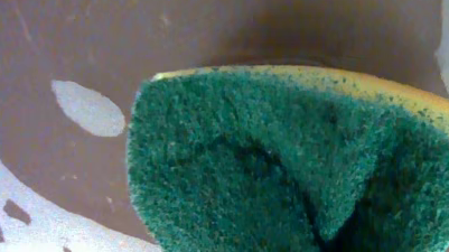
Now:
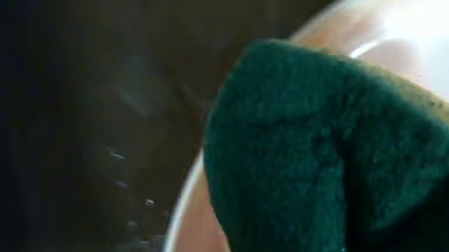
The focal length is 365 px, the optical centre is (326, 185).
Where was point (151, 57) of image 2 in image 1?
out of view
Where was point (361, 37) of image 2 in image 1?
out of view
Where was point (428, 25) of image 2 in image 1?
out of view
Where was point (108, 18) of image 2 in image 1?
out of view
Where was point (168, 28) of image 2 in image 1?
out of view
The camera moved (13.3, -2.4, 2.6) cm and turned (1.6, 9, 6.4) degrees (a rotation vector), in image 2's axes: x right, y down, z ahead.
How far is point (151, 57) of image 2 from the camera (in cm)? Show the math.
In image 1: out of view, so can't triangulate
Depth ~ 9.1 cm
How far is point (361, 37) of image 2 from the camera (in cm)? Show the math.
In image 1: out of view, so can't triangulate
Depth ~ 10.2 cm
